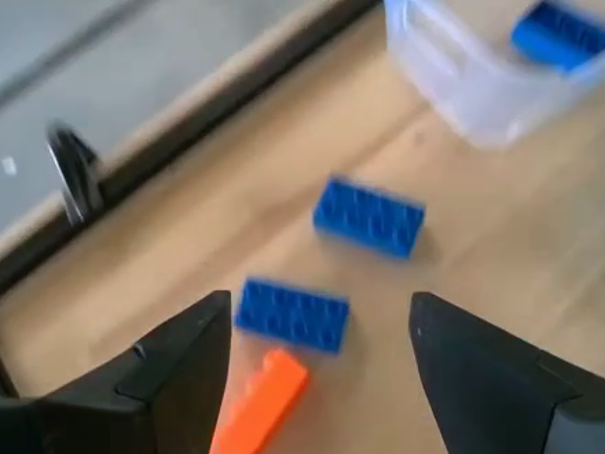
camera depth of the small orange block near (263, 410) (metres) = 0.236
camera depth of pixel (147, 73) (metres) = 1.489
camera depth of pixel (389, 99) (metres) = 0.323
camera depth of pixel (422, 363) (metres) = 0.100
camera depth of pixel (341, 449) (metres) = 0.242
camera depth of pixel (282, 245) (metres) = 0.291
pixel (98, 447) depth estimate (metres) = 0.043
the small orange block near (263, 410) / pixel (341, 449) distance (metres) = 0.049
